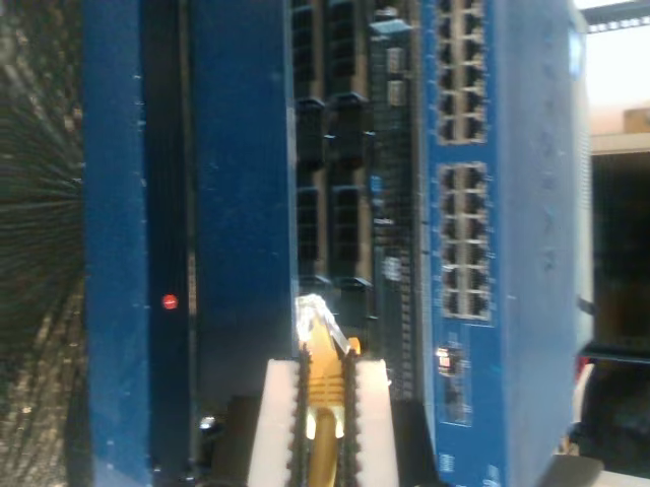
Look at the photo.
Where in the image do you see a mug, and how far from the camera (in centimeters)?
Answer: There isn't a mug in this view.
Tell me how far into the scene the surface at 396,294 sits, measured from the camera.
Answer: The z-distance from the camera to the surface at 396,294 is 35.8cm.
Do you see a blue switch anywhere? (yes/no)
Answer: yes
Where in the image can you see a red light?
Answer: 170,301
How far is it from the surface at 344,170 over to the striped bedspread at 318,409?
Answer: I can't find the striped bedspread in this picture.
